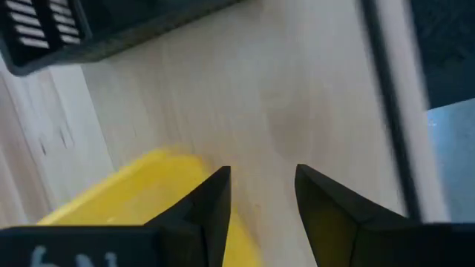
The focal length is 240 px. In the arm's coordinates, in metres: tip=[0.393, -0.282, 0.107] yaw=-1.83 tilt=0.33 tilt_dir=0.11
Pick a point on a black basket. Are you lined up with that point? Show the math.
Black basket: at (58, 32)
Spot straight below the gripper: (266, 156)
Offset right in the picture ≈ -0.135 m
Offset up in the picture ≈ 0.082 m
Picture right, in the arm's axes = (cos(yaw), sin(yaw)) = (cos(-1.83), sin(-1.83)) = (-0.256, -0.967)
Picture up, in the arm's axes = (-sin(yaw), cos(yaw)) = (0.967, -0.256)
Move = offset right × picture right + offset up × picture up = -0.135 × (-0.256, -0.967) + 0.082 × (0.967, -0.256) = (0.114, 0.110) m
New position = tip + move = (0.393, -0.282) + (0.114, 0.110) = (0.507, -0.172) m
Distance to move = √(0.114² + 0.110²) = 0.158 m
Lined up (within 0.02 m)? 0.158 ≥ 0.02, so no
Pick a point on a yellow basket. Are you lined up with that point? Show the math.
Yellow basket: at (141, 190)
Spot straight below the gripper: (266, 156)
Offset right in the picture ≈ -0.096 m
Offset up in the picture ≈ -0.028 m
Picture right, in the arm's axes = (cos(yaw), sin(yaw)) = (cos(-1.83), sin(-1.83)) = (-0.256, -0.967)
Picture up, in the arm's axes = (-sin(yaw), cos(yaw)) = (0.967, -0.256)
Move = offset right × picture right + offset up × picture up = -0.096 × (-0.256, -0.967) + (-0.028) × (0.967, -0.256) = (-0.002, 0.100) m
New position = tip + move = (0.393, -0.282) + (-0.002, 0.100) = (0.391, -0.182) m
Distance to move = √((-0.002)² + 0.100²) = 0.100 m
Lined up (within 0.02 m)? 0.100 ≥ 0.02, so no
